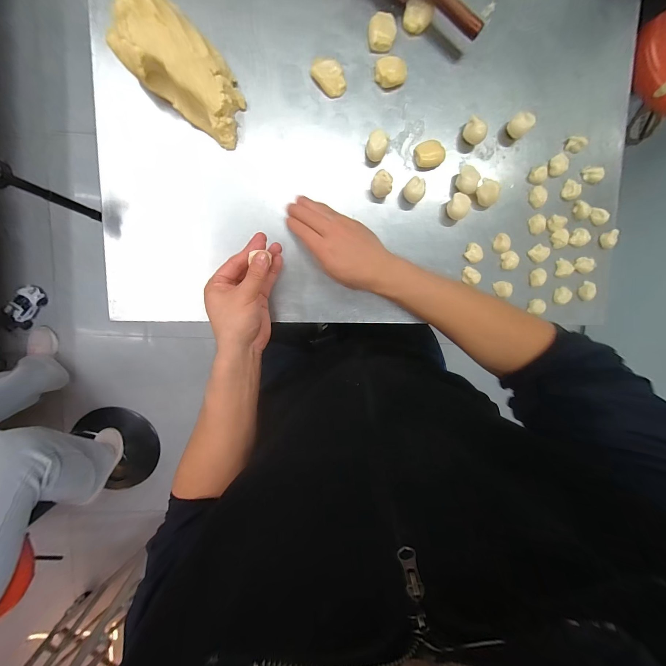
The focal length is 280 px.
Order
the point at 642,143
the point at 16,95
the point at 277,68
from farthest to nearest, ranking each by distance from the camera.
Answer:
the point at 642,143 > the point at 16,95 > the point at 277,68

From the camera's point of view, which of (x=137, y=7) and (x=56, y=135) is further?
(x=56, y=135)

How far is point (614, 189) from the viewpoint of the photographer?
1.576 feet

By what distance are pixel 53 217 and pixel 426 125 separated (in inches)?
58.93

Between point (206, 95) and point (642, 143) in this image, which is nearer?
point (206, 95)

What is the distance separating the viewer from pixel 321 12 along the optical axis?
40.3 centimetres

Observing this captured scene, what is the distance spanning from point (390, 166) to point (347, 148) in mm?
71

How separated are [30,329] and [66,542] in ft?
3.28

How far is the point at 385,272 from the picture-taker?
37.6 cm

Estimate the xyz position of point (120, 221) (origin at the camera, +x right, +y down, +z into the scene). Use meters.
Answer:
(-0.313, -0.165, 0.416)

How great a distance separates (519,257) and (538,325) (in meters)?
0.18

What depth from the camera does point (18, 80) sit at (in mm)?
1147

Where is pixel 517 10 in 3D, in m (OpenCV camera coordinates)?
(0.281, -0.492, 0.429)

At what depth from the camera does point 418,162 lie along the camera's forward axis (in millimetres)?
432

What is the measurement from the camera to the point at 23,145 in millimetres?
1172

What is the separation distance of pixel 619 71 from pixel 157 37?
27.24 inches

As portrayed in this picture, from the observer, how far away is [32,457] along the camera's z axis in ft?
2.16

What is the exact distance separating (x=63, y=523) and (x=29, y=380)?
31.28 inches

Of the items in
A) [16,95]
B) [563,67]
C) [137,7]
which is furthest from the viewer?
[16,95]

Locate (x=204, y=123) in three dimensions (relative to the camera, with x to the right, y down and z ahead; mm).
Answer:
(-179, -292, 392)

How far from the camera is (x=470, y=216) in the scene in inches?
18.01

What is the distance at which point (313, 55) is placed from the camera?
0.41 m

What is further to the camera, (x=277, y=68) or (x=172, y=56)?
(x=277, y=68)
